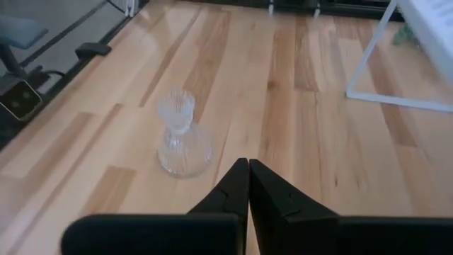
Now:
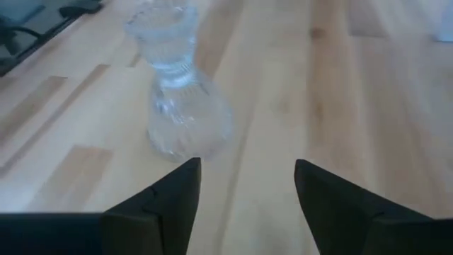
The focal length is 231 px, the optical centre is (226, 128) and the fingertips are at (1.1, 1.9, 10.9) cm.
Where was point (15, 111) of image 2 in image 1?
[60, 140]
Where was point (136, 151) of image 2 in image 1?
[151, 170]
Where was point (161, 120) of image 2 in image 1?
[171, 151]
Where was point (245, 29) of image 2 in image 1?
[223, 79]
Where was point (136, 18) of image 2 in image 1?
[159, 99]
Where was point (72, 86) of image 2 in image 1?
[98, 119]
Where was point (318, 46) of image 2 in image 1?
[272, 96]
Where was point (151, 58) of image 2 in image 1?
[167, 121]
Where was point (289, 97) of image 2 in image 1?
[248, 134]
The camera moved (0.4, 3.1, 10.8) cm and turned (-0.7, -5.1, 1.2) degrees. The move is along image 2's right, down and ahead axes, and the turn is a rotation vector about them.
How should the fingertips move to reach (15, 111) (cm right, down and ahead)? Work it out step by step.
Same point in image 1: (60, 140)
Lens distortion: small
With the camera's turn undone = (60, 140) rotated by (0.7, 5.1, -1.2) degrees = (90, 140)
Parallax in x = 90 − 15 = 75 px
Pixels from centre = 90 − 226 = -136 px
Depth = (focal length × move right − pixels from centre × move ahead) / parallax = (231 × 0.4 − (-136) × 10.8) / 75 = (92.4 − (-1468.8)) / 75 = 1561.2 / 75 = 20.8 cm
Right of the camera ≈ -19.2 cm
Down from the camera ≈ -1.5 cm
From the fingertips = (right, down, depth) − fingertips = (-19.2, -1.5, 20.8) − (1.1, 1.9, 10.9) = (-20.3, -3.4, 9.9) cm
If I closed now, would that point be between the fingertips? no
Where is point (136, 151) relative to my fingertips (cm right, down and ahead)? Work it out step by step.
Same point in image 1: (151, 170)
Lens distortion: small
With the camera's turn undone = (151, 170) rotated by (0.7, 5.1, -1.2) degrees = (174, 167)
Parallax in x = 174 − 136 = 38 px
Pixels from centre = 174 − 226 = -52 px
Depth = (focal length × move right − pixels from centre × move ahead) / parallax = (231 × 0.4 − (-52) × 10.8) / 38 = (92.4 − (-561.6)) / 38 = 654 / 38 = 17.2 cm
Right of the camera = (x − centre x) × depth / focal length = (136 − 226) × 17.2 / 231 = -6.7 cm
Down from the camera = (y − centre y) × depth / focal length = (151 − 128) × 17.2 / 231 = 1.7 cm
From the fingertips = (right, down, depth) − fingertips = (-6.7, 1.7, 17.2) − (1.1, 1.9, 10.9) = (-7.8, -0.2, 6.3) cm
If I closed now, would that point be between the fingertips? no
